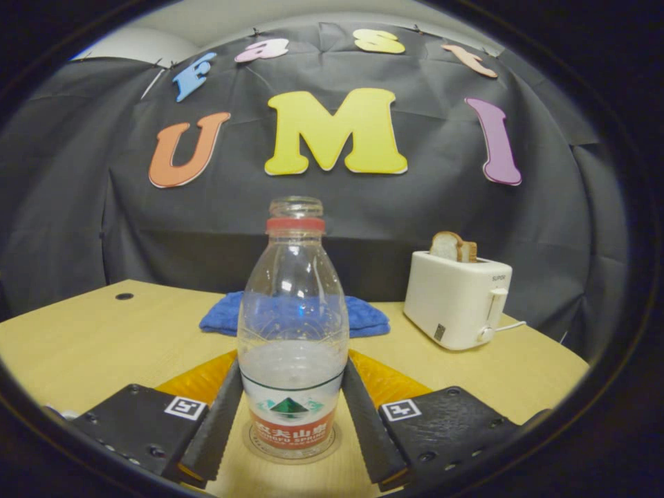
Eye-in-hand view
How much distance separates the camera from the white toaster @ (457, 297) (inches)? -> 12.1 inches
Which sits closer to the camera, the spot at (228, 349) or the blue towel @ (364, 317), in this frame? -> The spot at (228, 349)
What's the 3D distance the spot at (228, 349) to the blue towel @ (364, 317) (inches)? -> 10.3 inches
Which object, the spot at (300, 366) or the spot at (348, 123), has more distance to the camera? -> The spot at (348, 123)
